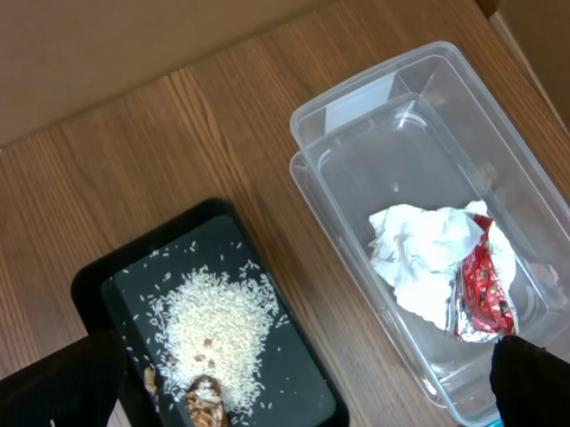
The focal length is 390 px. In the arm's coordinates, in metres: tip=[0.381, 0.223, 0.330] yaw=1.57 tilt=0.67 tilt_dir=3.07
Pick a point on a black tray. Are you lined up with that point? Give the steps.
Black tray: at (120, 278)
Where the gripper would land if lowered vertically: (292, 309)
Error right in the image ~ -0.190 m
Error up in the image ~ 0.032 m
Image right, in the arm's axes = (cos(yaw), sin(yaw)) = (cos(1.57), sin(1.57)) = (0.001, 1.000)
Image up, in the arm's axes = (-sin(yaw), cos(yaw)) = (-1.000, 0.001)
Move = error right * image right + error up * image up = -0.190 * (0.001, 1.000) + 0.032 * (-1.000, 0.001) = (-0.032, -0.190) m
Target = tip + move = (0.381, 0.223) + (-0.032, -0.190) = (0.349, 0.033) m
Distance to move = sqrt((-0.032)**2 + (-0.190)**2) = 0.193 m
Lined up (within 0.02 m)? 0.193 >= 0.02, so no
